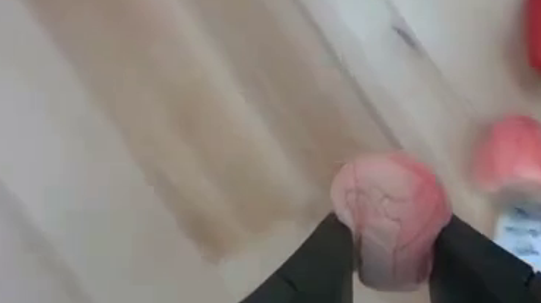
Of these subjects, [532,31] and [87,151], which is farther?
[87,151]

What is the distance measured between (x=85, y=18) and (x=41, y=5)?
0.02 meters

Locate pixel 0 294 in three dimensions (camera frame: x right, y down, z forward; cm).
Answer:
(-9.5, 5.1, 18.5)

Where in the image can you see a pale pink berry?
(386,215)

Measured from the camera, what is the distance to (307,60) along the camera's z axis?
169mm

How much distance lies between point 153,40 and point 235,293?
95 mm

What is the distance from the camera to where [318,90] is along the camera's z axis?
16.9 cm

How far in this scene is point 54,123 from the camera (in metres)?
0.18

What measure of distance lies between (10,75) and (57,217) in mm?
52

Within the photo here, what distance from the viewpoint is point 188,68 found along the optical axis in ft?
0.57

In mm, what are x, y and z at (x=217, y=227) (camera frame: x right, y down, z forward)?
(-18, 27, 176)

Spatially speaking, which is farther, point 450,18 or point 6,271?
point 6,271

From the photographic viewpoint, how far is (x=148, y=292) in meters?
0.18

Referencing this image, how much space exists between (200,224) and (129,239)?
2.6 centimetres

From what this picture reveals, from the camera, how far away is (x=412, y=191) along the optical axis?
0.308 ft

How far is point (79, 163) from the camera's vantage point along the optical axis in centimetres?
17.9

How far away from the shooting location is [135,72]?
17.6 centimetres
